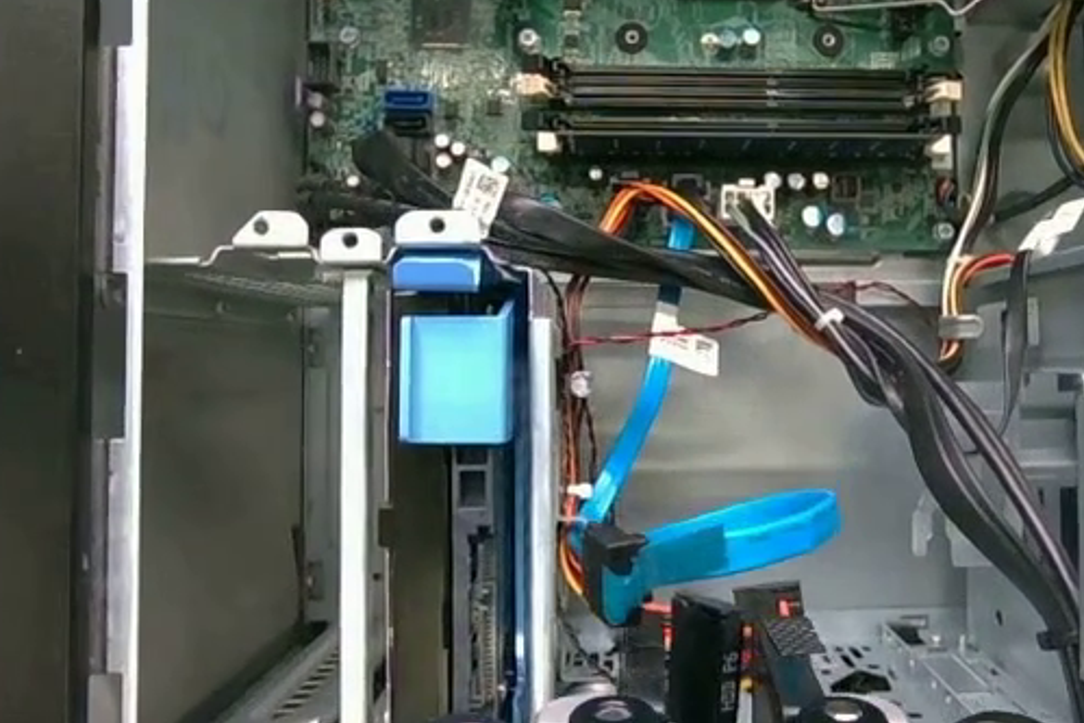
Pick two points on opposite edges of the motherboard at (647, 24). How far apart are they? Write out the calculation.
True span ≈ 24.2 cm
Edges: (312, 22), (955, 27)
Apparent span = √((955 − 312)² + (27 − 22)²) = 643 px
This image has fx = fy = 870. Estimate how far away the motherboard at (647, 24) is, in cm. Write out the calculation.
Distance from the camera = focal length × true span / apparent span = 870 × 24.2 / 643 = 32.7 cm
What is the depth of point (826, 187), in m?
0.323
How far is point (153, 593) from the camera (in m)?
0.205
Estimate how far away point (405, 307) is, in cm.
18.2
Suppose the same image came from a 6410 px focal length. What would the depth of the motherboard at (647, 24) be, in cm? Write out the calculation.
Distance from the camera = focal length × true span / apparent span = 6410 × 24.2 / 643 = 241.2 cm
